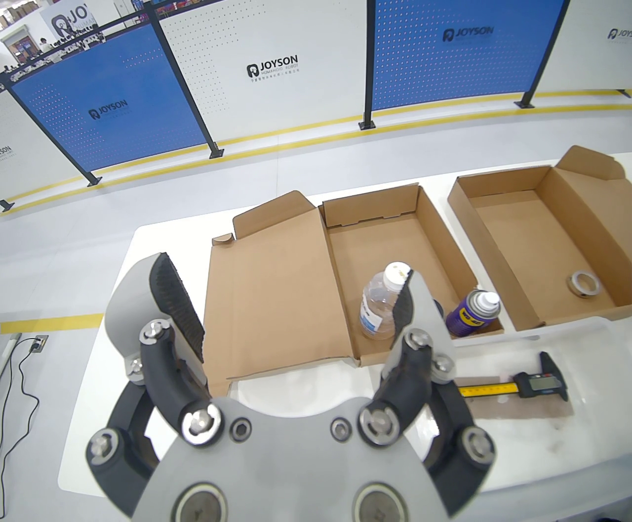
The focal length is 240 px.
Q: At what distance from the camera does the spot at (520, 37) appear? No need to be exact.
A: ~160 cm
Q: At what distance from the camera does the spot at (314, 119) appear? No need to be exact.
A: ~218 cm
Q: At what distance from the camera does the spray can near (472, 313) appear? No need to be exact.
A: ~31 cm
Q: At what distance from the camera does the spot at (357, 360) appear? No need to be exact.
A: ~34 cm
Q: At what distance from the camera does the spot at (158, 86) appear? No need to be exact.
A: ~185 cm
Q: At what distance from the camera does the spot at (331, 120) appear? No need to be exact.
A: ~220 cm
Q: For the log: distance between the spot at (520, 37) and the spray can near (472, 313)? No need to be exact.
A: ~272 cm
